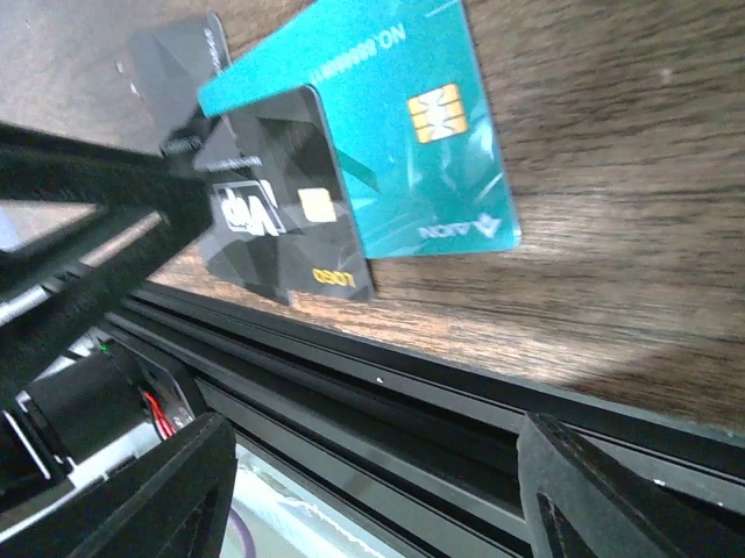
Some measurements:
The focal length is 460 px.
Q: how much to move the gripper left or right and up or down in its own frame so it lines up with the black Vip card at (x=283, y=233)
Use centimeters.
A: Aligning the claw with the black Vip card at (x=283, y=233) in the tool frame takes 3 centimeters to the left and 3 centimeters up.
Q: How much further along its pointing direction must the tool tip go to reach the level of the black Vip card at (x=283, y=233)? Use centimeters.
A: 5 centimeters ahead.
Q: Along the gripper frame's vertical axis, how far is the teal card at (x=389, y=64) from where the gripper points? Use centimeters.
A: In the gripper's own frame, the vertical correction needed to align with the teal card at (x=389, y=64) is 7 centimeters up.
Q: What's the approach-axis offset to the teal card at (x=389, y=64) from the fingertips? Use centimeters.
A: 2 centimeters from the fingertips.
